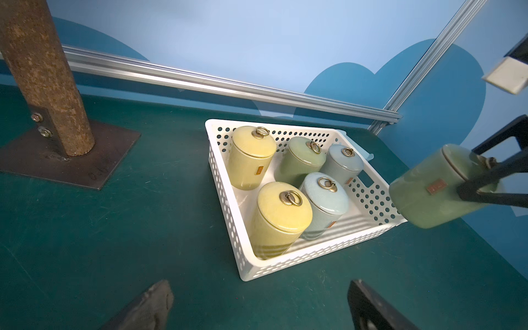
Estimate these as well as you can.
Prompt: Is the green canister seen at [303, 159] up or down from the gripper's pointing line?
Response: Down.

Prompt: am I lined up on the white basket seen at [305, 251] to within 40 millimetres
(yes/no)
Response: No.

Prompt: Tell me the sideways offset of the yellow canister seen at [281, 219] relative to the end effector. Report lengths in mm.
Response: 26 millimetres right.

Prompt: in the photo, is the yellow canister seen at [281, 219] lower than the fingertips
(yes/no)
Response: No.

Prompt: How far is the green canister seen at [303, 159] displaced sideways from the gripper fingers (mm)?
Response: 77 millimetres right.

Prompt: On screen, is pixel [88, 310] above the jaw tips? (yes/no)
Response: No.

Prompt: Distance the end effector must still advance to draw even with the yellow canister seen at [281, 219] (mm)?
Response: ~117 millimetres.

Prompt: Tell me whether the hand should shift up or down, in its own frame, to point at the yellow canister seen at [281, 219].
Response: Down.

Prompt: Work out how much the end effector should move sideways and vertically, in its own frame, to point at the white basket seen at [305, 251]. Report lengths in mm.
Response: 53 millimetres right and 81 millimetres down.

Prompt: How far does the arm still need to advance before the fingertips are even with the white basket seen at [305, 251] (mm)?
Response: ~95 millimetres.

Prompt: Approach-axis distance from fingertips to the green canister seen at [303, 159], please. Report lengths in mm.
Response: ~246 millimetres.

